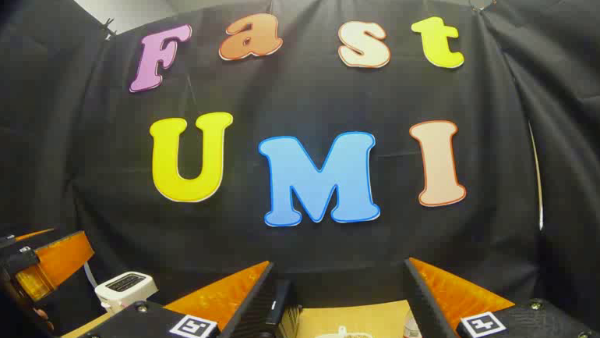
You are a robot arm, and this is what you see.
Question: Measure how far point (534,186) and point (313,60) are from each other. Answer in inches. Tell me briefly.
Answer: It's about 43.1 inches.

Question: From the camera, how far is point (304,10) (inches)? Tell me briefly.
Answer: 35.5 inches from the camera.

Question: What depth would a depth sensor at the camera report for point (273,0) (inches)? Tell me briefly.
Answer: It's roughly 36.6 inches from the lens.

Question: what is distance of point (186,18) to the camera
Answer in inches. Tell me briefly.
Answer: Approximately 35.5 inches.

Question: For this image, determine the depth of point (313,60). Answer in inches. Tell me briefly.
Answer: About 34.1 inches.

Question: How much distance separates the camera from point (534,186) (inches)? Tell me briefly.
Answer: Looks like 27.5 inches.

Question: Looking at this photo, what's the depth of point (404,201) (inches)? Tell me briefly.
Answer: 30.7 inches, roughly.

